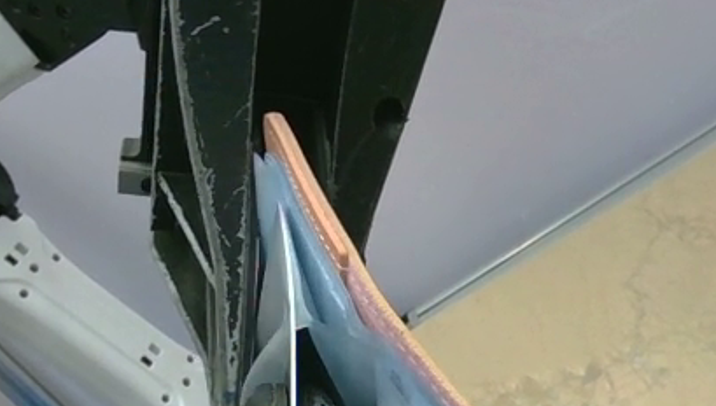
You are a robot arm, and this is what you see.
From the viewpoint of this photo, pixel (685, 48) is 77.0 centimetres away.
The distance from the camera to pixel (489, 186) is 79.2 centimetres.
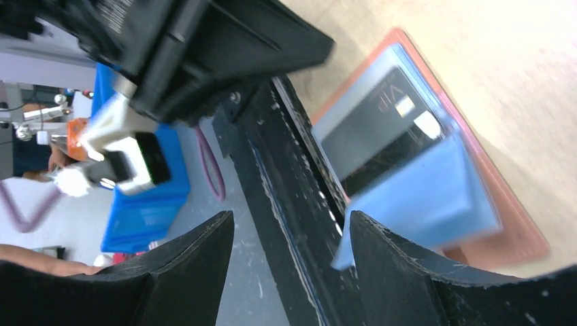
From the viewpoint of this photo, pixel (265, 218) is 32.0 centimetres away.
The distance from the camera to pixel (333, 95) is 24.5 centimetres.
